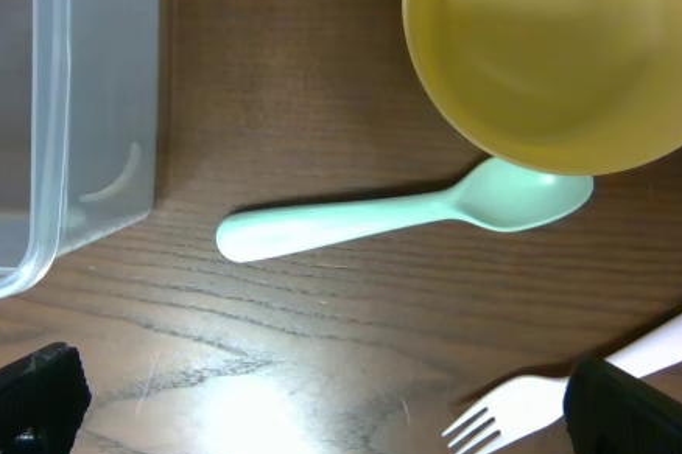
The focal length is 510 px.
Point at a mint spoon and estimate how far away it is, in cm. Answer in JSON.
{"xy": [399, 216], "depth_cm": 21.8}
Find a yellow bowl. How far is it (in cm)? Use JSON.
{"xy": [587, 36], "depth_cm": 20.9}
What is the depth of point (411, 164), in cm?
22.2
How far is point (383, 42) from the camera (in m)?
0.22
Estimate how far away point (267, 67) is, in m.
0.23
